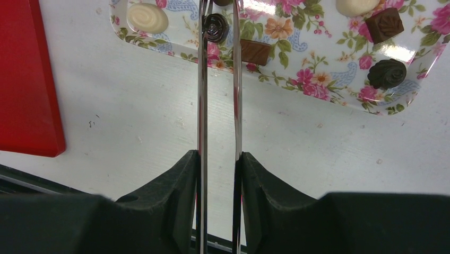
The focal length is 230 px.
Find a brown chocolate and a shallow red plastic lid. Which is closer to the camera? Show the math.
Brown chocolate: at (384, 24), depth: about 18.9 cm
Shallow red plastic lid: at (32, 134), depth: about 29.8 cm
Comparison: 18.9 < 29.8
Answer: brown chocolate
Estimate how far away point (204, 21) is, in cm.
21.4
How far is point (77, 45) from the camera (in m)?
0.250
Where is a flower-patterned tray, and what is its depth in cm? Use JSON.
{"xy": [325, 54], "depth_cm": 21.8}
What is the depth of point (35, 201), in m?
0.033
